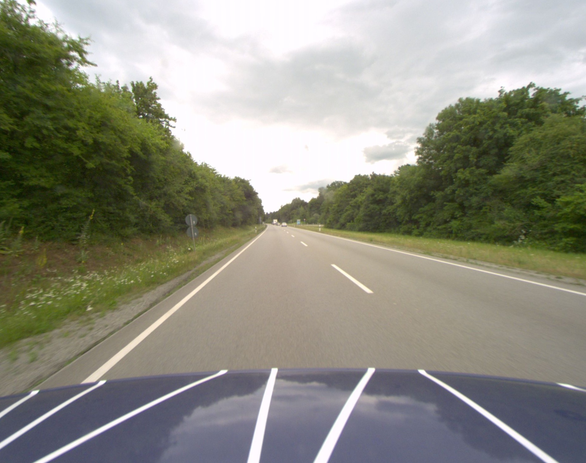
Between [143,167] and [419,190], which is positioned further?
[419,190]

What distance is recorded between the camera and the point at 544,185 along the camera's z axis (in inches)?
783

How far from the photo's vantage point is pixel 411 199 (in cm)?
3437

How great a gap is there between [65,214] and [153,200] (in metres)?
8.53

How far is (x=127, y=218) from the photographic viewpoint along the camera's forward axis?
14544 mm

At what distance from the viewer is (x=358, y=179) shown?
6675 centimetres

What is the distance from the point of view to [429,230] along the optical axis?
32.0 meters

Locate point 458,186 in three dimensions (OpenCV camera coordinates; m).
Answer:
(14.98, -4.15, 27.30)

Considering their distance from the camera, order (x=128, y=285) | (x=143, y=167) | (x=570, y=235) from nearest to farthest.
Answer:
(x=128, y=285), (x=143, y=167), (x=570, y=235)

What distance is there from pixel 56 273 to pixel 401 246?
1641 cm

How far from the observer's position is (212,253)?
15478 millimetres

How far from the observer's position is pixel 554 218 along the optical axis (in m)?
18.8

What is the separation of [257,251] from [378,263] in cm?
739

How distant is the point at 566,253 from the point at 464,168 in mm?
13476

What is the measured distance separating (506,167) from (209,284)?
27.5m

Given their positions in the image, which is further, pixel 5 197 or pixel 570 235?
pixel 570 235

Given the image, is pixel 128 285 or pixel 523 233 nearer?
pixel 128 285

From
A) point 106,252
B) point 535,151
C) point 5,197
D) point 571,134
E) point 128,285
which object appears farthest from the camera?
point 535,151

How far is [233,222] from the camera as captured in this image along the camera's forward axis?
4385 centimetres

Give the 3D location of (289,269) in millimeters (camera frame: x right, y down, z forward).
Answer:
(-190, 1316, 9903)

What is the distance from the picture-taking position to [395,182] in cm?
4477

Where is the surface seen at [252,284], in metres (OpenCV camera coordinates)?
(-1.16, 1.43, 7.80)

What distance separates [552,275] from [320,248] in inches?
417
